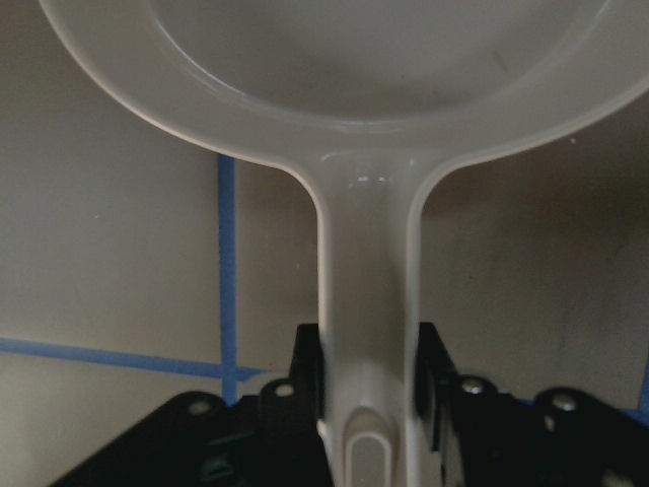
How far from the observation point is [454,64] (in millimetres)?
179

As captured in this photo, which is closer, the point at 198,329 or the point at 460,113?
the point at 460,113

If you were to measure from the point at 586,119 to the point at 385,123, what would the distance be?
7.1cm

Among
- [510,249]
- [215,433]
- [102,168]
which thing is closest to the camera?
[215,433]

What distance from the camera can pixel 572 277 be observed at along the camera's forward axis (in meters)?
0.24

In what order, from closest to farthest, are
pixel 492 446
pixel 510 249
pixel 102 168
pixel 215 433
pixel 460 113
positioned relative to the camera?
pixel 492 446 < pixel 215 433 < pixel 460 113 < pixel 510 249 < pixel 102 168

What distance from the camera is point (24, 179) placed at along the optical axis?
0.28m

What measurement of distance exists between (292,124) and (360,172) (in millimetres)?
43

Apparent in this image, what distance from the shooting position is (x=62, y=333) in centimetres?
30.4

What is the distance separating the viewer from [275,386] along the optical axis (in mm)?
111

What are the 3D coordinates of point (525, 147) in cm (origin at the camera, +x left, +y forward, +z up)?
(-5.6, 13.8, 2.7)

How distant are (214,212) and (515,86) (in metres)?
0.17

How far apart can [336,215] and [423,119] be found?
2.42 inches

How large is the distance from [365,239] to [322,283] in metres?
0.02

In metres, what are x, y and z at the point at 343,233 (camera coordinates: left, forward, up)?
(-0.003, 0.147, 0.002)

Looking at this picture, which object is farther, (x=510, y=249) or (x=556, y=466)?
(x=510, y=249)

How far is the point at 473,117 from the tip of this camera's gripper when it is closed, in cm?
9.5

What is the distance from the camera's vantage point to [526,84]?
0.17 meters

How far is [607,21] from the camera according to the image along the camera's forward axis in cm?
16.7

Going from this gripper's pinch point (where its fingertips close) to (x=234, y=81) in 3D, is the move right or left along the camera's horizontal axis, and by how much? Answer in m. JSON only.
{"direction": "left", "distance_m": 0.049}

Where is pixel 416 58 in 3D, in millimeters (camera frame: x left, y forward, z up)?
(-32, 180, 69)

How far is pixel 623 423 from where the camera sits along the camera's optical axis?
0.315ft

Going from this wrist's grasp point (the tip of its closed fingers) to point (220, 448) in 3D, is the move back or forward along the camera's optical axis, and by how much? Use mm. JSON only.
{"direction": "back", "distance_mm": 58}

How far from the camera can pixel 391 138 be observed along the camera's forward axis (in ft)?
0.54

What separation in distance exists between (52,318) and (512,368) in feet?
0.93

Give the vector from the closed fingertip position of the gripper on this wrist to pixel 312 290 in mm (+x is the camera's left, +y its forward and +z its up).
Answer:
(23, 111, 11)

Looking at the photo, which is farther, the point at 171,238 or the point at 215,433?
the point at 171,238
